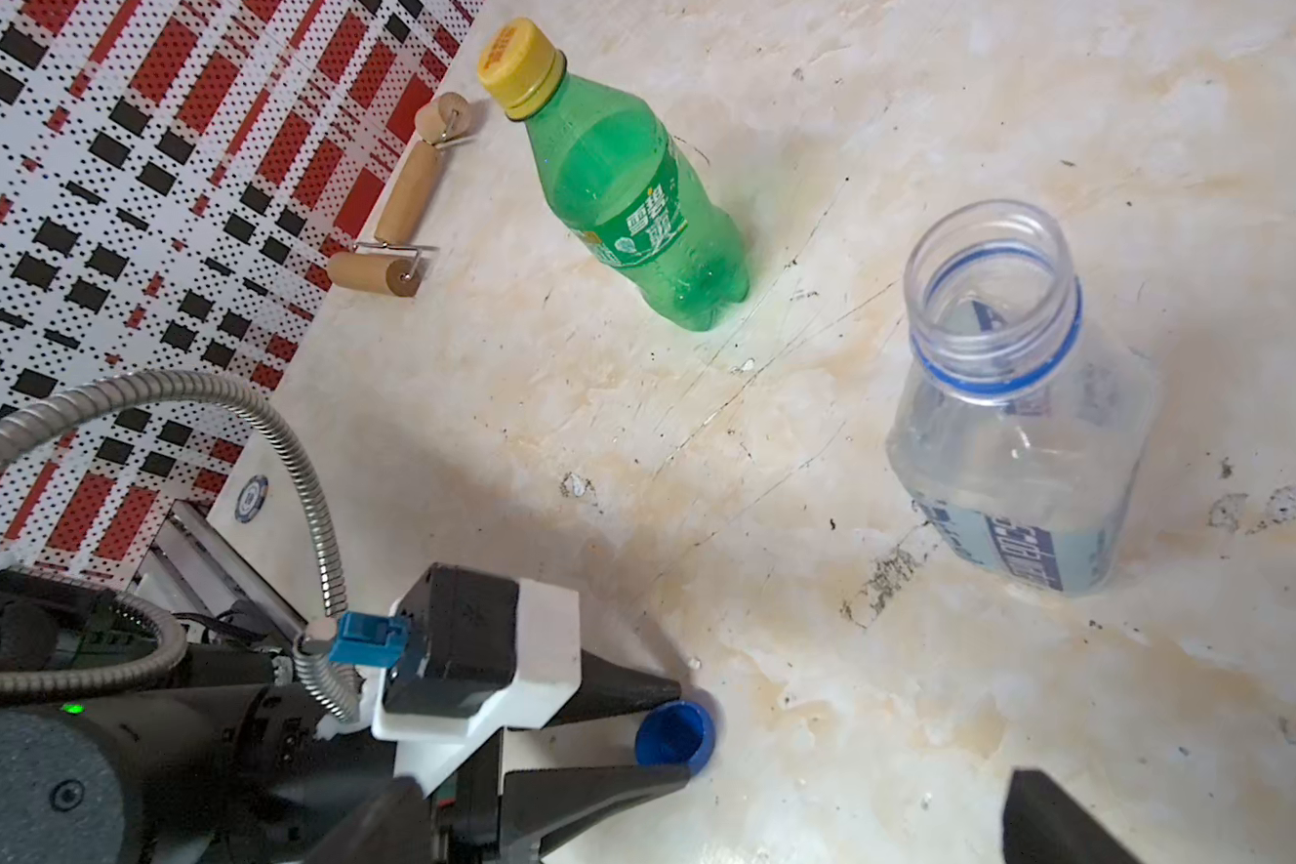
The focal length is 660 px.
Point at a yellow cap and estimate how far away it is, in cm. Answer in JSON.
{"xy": [519, 69], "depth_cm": 24.5}
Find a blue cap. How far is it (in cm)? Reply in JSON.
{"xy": [675, 736], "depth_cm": 28.7}
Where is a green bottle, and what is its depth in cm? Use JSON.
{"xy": [624, 191], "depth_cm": 28.4}
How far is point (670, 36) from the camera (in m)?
0.488
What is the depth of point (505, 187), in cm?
53.1
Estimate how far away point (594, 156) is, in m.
0.274
